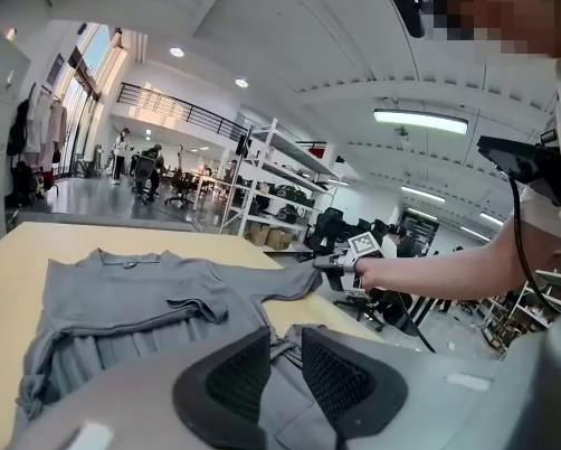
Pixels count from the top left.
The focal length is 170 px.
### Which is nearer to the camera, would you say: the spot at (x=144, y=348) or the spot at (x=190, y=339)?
spot at (x=144, y=348)

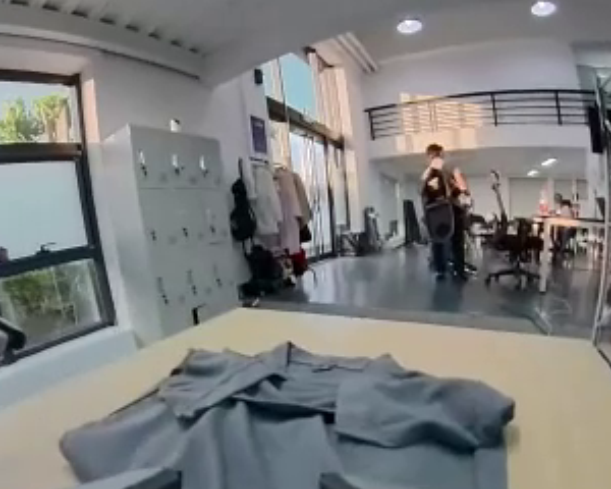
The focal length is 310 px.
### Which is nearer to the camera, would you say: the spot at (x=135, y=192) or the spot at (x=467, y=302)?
spot at (x=135, y=192)

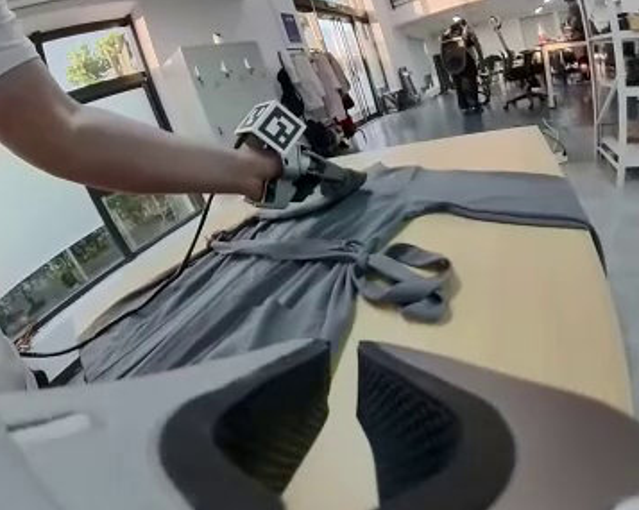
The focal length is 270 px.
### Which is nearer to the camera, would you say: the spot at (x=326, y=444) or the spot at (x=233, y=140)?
spot at (x=326, y=444)

